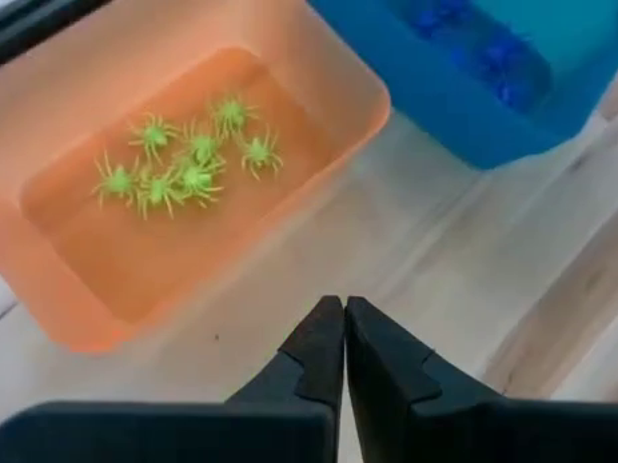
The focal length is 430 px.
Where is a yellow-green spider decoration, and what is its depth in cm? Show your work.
Location: (231, 112)
Edges: (214, 122), (256, 108)
Size in pixels = sqrt((256 - 214)^2 + (122 - 108)^2) = 44 px
True size: about 2.7 cm
Distance = focal length * true size / size in pixels = 430 * 2.7 / 44 = 26.4 cm
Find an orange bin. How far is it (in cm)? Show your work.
Location: (98, 266)
Edges: (68, 29), (246, 247)
Size in pixels = sqrt((246 - 68)^2 + (247 - 29)^2) = 281 px
True size: about 14.6 cm
Distance = focal length * true size / size in pixels = 430 * 14.6 / 281 = 22.3 cm
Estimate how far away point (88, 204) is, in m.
0.241
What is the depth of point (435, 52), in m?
0.221
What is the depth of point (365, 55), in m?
0.252
